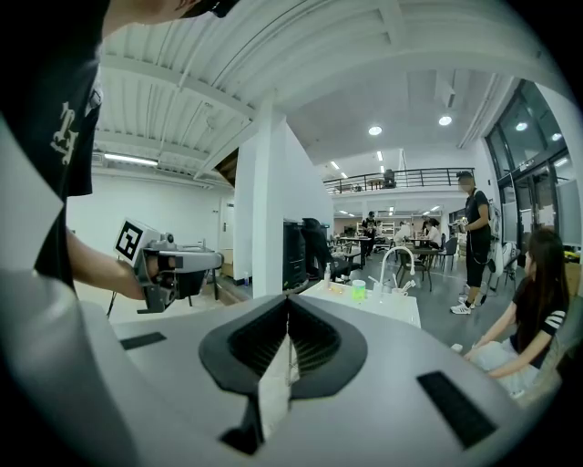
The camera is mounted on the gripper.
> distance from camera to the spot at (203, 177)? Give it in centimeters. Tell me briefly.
The depth of the spot at (203, 177) is 347.0 cm.
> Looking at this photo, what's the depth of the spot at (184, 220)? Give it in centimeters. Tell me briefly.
Seen from the camera, the spot at (184, 220) lies at a depth of 356.2 cm.
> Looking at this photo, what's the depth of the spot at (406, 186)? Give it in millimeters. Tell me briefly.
The spot at (406, 186) has a depth from the camera of 4755 mm.
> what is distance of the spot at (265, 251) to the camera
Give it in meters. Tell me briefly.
The spot at (265, 251) is at a depth of 1.245 m.
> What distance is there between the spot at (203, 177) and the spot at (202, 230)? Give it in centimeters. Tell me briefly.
distance from the spot at (203, 177) to the spot at (202, 230) is roughly 164.7 cm
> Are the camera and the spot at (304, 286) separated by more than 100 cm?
yes
